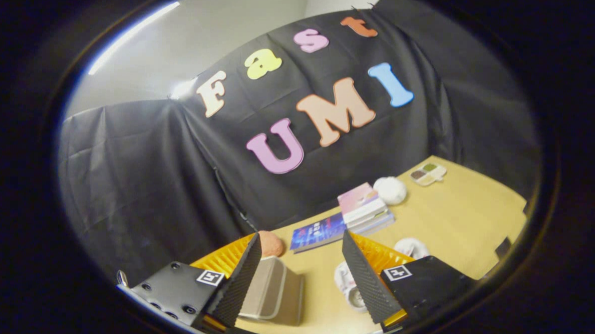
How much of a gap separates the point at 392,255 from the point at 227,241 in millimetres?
1013

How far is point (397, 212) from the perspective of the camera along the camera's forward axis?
0.53 metres

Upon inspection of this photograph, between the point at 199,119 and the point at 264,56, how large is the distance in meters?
0.63

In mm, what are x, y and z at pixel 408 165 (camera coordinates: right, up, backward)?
(649, 13, -808)

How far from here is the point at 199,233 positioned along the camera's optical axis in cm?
70.2

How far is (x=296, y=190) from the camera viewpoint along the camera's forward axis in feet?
3.22

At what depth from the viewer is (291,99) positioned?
2.729 feet

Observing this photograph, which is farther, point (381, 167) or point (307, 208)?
point (307, 208)

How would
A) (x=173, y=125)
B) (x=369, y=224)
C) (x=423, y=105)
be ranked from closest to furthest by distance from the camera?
(x=369, y=224) → (x=423, y=105) → (x=173, y=125)

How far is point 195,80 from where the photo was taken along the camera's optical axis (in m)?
0.86

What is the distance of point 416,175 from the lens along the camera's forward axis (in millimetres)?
647

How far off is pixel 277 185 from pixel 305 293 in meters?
0.73

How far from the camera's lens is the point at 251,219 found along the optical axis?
1039 millimetres

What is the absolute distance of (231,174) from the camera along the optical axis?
0.98 metres

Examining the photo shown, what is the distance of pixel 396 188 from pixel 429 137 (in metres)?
0.54

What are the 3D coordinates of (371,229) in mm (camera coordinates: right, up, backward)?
(268, -261, -514)

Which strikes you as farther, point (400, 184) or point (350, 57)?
point (350, 57)

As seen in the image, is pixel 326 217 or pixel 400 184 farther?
pixel 326 217

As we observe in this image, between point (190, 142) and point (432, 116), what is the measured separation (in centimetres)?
154.3

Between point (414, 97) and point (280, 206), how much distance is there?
45.51 inches

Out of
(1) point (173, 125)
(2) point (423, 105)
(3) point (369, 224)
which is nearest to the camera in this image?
(3) point (369, 224)

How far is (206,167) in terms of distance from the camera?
930mm

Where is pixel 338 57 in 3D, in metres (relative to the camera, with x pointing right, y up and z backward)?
(0.228, 0.730, -0.721)
